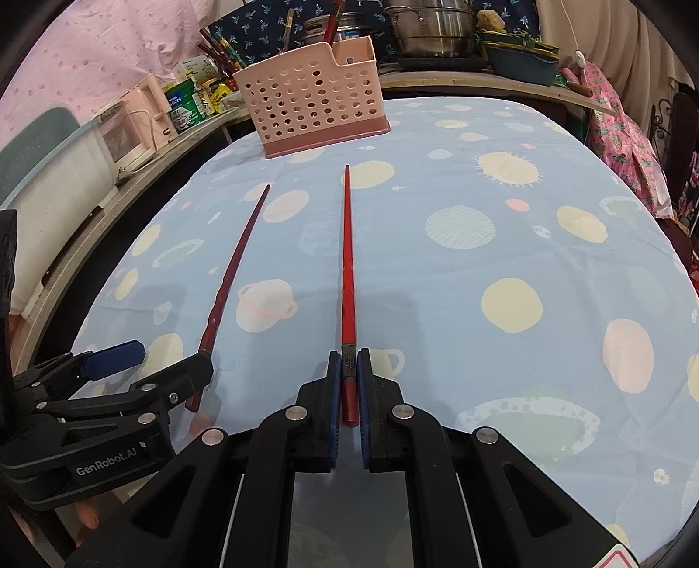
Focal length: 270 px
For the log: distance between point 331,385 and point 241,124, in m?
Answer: 0.828 meters
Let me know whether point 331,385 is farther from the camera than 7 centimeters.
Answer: Yes
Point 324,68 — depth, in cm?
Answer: 24.5 centimeters
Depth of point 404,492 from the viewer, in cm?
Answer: 8.6 centimeters
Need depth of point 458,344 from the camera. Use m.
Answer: 0.122 meters
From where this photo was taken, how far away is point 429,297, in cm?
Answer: 14.3 centimeters
